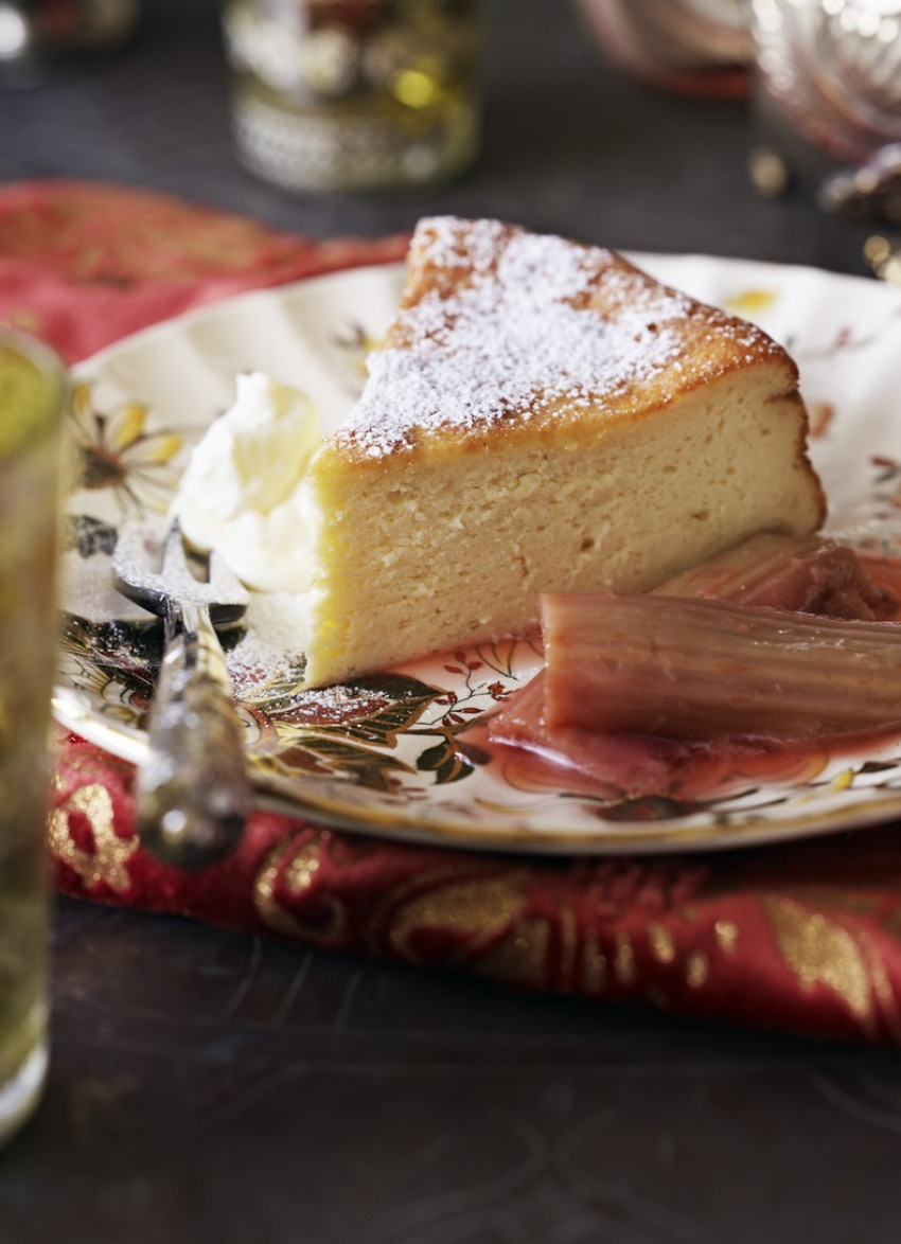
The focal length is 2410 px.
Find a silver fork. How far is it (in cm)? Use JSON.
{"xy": [188, 705], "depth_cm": 42.0}
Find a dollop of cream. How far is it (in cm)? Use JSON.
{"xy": [254, 484], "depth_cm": 52.4}
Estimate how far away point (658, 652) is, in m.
0.459
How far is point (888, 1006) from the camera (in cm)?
41.3
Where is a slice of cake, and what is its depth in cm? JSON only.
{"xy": [542, 445], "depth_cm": 50.0}
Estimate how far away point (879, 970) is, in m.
0.416
